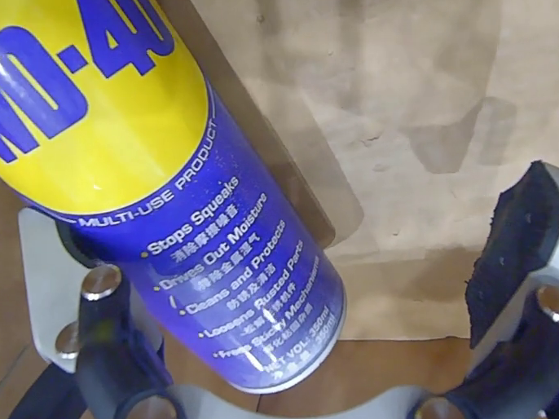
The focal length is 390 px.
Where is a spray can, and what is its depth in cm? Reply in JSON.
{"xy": [22, 27], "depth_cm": 7.6}
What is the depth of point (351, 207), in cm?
16.3
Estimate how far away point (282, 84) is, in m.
0.13
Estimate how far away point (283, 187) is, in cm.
16.2
